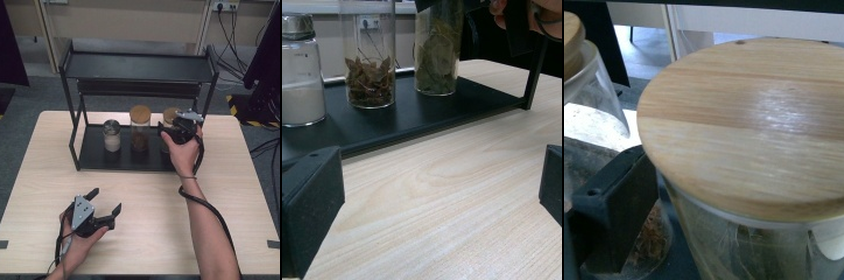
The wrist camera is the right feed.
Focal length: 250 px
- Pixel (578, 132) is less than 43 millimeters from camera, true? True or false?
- false
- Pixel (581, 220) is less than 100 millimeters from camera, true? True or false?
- true
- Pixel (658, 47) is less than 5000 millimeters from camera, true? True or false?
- true
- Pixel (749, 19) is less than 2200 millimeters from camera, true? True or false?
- true
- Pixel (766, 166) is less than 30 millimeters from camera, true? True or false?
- false
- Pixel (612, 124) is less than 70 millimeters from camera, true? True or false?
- false
